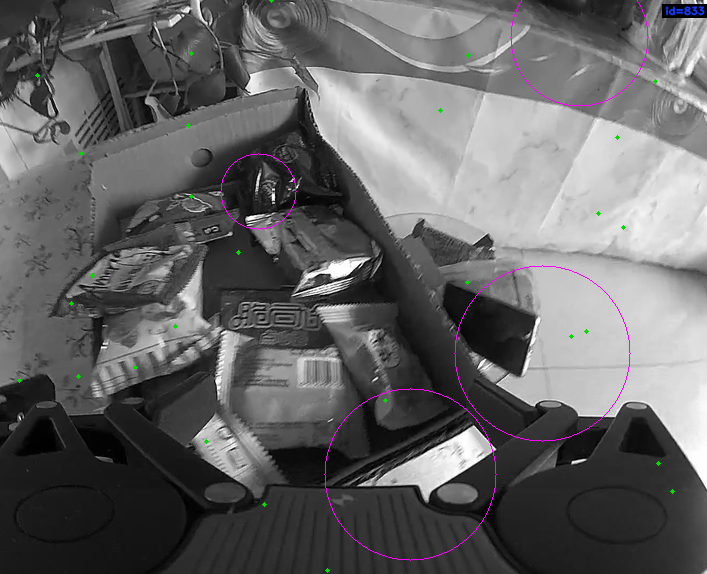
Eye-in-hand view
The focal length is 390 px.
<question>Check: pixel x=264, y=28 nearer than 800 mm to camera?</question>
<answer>yep</answer>
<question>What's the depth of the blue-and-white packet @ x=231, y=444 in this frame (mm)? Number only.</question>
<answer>163</answer>
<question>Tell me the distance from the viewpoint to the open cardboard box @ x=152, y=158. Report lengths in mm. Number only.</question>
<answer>283</answer>
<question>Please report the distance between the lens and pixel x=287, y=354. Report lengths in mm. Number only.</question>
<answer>201</answer>
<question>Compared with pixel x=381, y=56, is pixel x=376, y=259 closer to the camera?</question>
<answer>yep</answer>
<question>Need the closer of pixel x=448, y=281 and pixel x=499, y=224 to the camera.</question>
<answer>pixel x=448, y=281</answer>
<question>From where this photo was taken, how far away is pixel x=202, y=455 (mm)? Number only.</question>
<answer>159</answer>
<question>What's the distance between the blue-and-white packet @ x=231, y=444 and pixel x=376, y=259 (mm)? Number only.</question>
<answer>147</answer>
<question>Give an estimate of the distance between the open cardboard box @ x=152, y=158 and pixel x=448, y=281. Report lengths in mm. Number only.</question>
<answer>385</answer>
